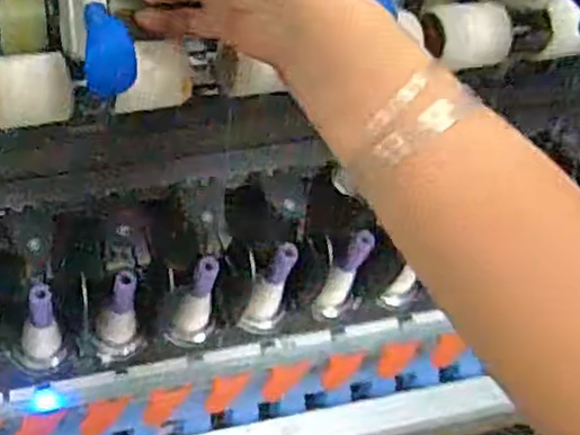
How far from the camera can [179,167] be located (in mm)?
606

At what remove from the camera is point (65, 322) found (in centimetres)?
64.2

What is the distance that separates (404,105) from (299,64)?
5.6 cm

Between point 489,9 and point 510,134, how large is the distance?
16.4 cm

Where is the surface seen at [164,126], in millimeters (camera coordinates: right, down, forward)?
(-103, -74, 595)

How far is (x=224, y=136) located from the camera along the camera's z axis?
23.82 inches

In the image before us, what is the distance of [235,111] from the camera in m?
0.601

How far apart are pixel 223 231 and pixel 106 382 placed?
17.8cm

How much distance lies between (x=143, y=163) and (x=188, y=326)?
169 mm

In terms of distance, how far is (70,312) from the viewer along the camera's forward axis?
2.096 ft

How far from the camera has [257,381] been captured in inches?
34.53

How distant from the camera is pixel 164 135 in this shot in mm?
596

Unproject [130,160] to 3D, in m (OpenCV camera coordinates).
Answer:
(-0.132, -0.047, 0.594)

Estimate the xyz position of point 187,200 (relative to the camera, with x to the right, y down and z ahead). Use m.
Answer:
(-0.087, -0.015, 0.613)

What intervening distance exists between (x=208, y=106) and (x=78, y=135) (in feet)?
0.359

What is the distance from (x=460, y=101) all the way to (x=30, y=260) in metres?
0.360

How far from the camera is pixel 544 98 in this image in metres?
0.683

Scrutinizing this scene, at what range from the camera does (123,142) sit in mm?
589
